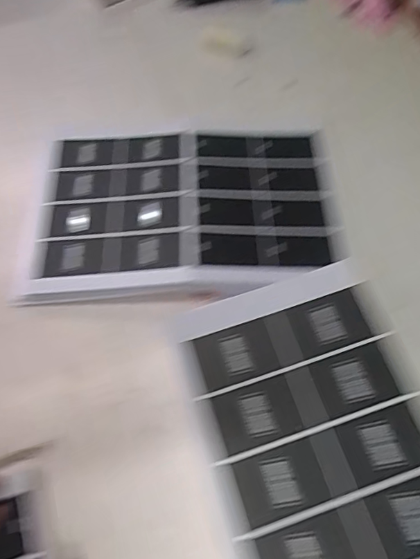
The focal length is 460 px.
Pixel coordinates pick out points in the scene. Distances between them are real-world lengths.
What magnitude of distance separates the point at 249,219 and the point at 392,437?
35.0 cm

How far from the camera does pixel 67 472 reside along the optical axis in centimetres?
60.1

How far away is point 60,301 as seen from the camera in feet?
2.24

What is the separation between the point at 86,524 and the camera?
578mm

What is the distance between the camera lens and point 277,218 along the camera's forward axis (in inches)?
27.96

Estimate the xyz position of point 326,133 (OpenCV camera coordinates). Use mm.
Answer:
(204, -256, 783)

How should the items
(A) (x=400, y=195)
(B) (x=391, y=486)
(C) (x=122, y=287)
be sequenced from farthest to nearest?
(A) (x=400, y=195) > (C) (x=122, y=287) > (B) (x=391, y=486)

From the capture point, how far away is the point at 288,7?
36.94 inches

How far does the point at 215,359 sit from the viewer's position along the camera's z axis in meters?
0.55

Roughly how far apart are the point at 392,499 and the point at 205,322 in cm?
25.9

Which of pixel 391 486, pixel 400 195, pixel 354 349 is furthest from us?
pixel 400 195

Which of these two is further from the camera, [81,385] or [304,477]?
[81,385]

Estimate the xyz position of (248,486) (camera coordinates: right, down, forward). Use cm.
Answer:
(3.9, 21.0, 49.6)

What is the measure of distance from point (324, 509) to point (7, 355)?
0.47 meters

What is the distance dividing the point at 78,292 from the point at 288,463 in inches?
14.22

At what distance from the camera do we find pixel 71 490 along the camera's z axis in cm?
58.8

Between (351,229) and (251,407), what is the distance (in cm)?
34.1

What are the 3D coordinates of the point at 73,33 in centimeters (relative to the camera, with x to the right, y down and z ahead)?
(-31.6, -57.0, 101.0)

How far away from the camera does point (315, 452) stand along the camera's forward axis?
1.646ft

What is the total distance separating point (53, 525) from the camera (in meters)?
0.57

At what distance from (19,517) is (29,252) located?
0.35 meters

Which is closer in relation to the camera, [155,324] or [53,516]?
[53,516]
